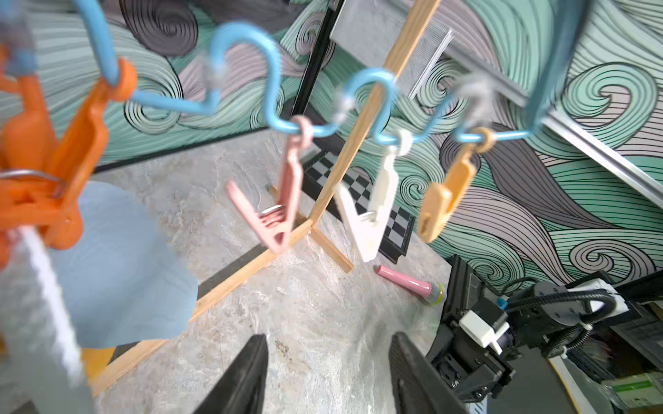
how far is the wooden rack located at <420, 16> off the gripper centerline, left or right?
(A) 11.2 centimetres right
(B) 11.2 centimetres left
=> (A)
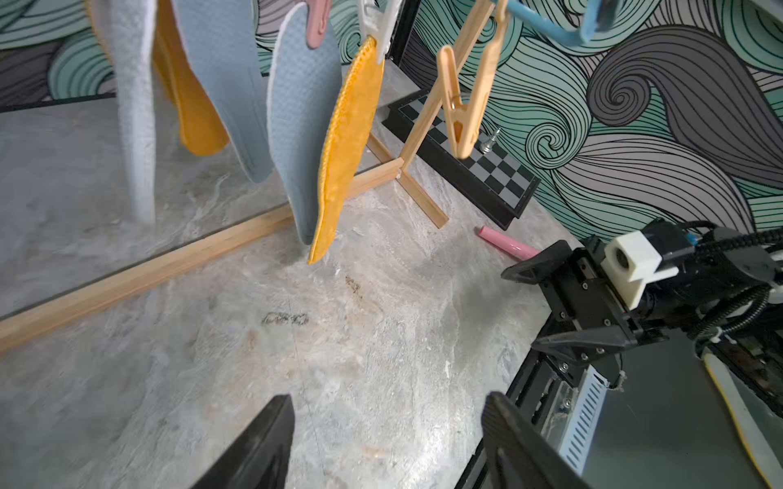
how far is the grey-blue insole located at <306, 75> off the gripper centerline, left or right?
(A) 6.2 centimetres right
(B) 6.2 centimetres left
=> (B)
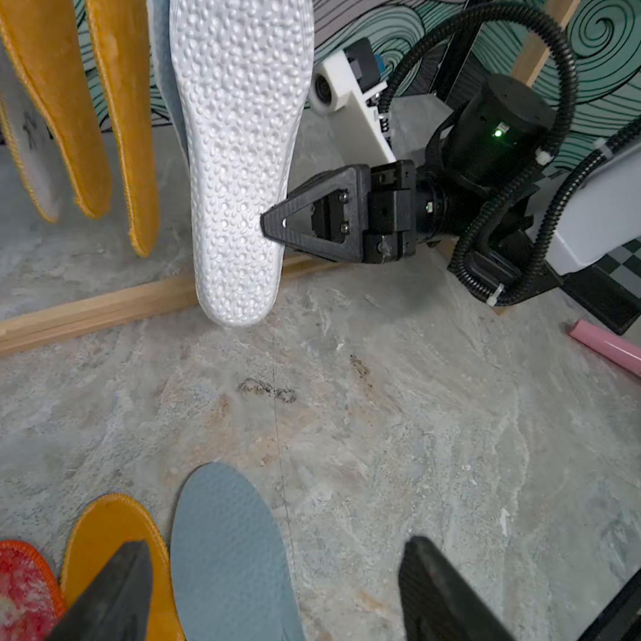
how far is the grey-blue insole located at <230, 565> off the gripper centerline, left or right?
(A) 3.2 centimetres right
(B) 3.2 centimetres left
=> (B)
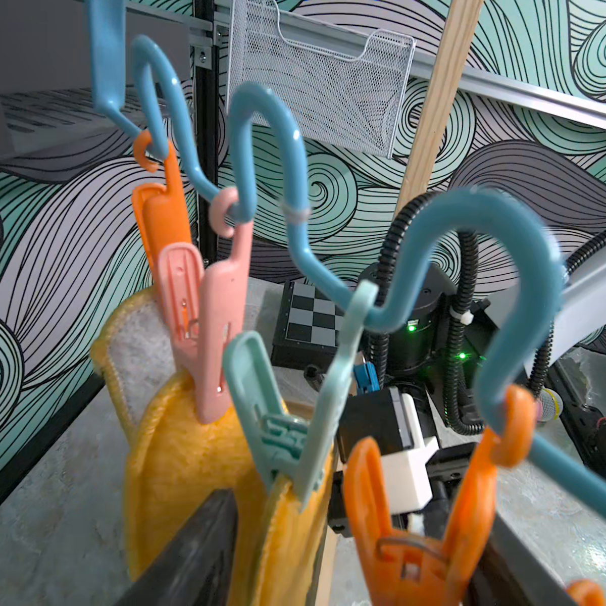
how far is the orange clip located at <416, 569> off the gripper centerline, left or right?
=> 1.7 centimetres right.
